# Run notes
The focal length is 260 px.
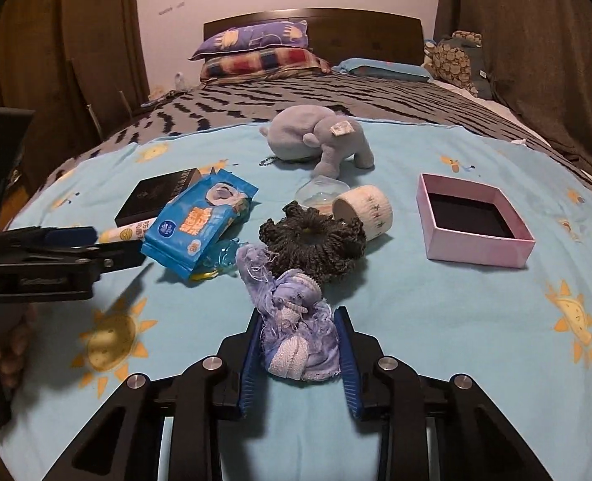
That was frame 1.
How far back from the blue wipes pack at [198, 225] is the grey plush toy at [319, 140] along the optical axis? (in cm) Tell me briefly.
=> Looks like 5.7 cm.
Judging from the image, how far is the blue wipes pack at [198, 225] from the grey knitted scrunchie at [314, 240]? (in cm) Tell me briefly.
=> 7.8 cm or so.
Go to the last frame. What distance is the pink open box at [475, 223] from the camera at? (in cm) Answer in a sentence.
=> It's about 16.0 cm away.
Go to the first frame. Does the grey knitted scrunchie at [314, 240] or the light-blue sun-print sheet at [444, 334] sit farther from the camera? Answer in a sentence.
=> I'd go with the grey knitted scrunchie.
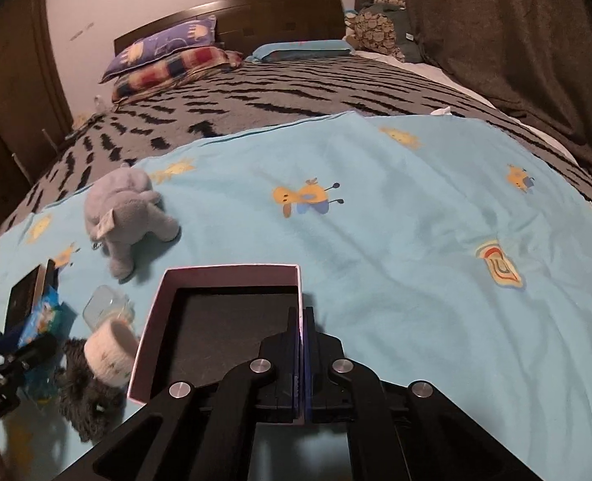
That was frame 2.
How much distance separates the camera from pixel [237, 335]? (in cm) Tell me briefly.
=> Close to 12.2 cm.
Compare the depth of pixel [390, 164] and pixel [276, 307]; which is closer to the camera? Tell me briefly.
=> Closer: pixel [276, 307]
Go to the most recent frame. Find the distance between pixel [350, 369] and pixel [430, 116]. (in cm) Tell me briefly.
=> Close to 43.4 cm.
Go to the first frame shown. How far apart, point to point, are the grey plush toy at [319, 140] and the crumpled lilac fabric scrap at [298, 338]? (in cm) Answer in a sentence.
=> It comes to 17.7 cm.
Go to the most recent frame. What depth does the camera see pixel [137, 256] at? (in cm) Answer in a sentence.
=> The camera is 18.3 cm from pixel [137, 256].
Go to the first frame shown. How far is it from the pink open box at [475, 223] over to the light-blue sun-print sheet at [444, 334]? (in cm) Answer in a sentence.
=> It comes to 10.4 cm.
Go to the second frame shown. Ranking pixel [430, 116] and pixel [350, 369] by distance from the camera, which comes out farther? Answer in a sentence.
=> The farther one is pixel [430, 116].
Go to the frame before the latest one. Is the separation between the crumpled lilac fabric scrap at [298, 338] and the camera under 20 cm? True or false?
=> true
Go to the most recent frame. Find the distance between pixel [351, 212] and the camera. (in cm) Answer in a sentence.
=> It's roughly 18.9 cm from the lens.
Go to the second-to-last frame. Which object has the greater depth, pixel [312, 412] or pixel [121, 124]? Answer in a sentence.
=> Pixel [121, 124] is more distant.
